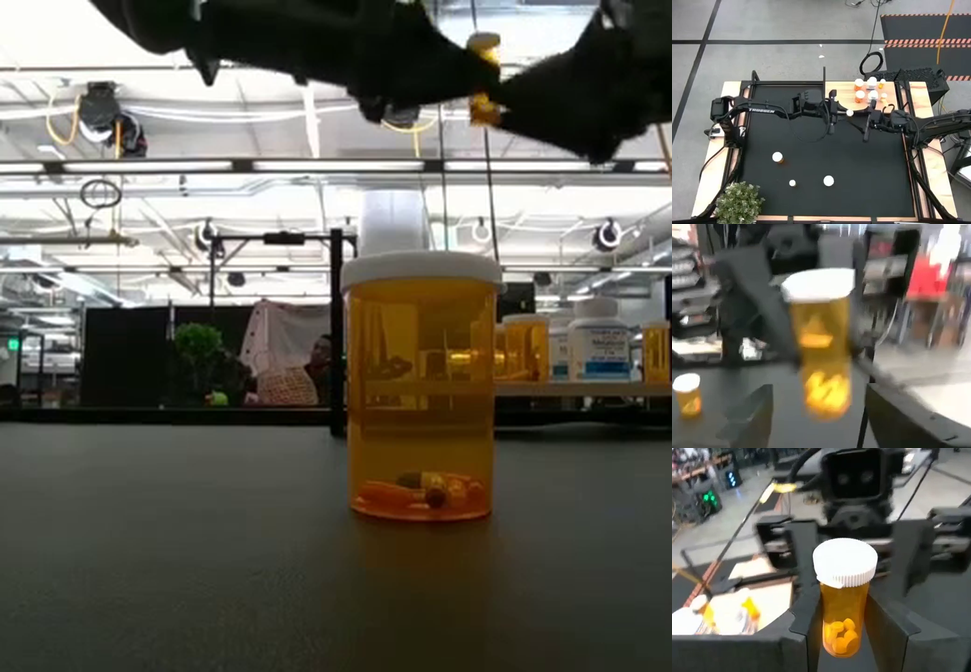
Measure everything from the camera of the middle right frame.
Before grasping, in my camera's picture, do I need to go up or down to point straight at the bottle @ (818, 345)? Shift up.
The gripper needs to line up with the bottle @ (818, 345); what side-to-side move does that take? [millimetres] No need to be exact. 2 millimeters to the left, roughly.
